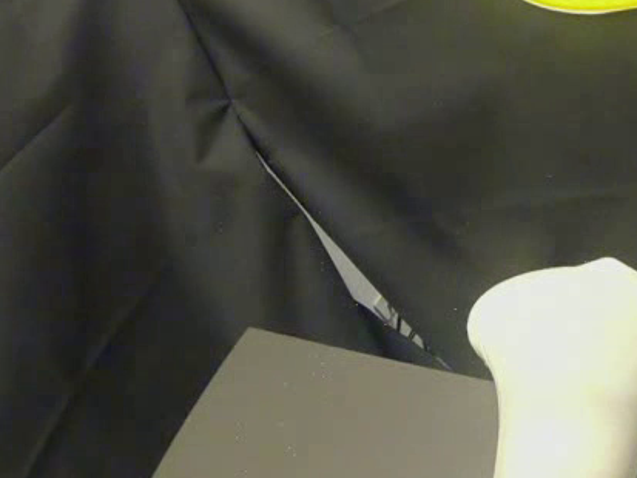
Work out how far the surface at <119, 400> is from the camera's viewpoint.
A: 0.825 m
B: 1.772 m
A
Work out how far the surface at <574, 218> is from the camera's viewpoint.
A: 0.653 m
B: 0.415 m
A
Work out how far the surface at <188, 99> is from the camera's viewpoint.
A: 0.278 m
B: 0.840 m
C: 0.402 m
D: 0.581 m
B
Work out how far the surface at <374, 77> is from the camera's viewpoint.
A: 1.076 m
B: 0.303 m
C: 0.462 m
D: 0.705 m
D
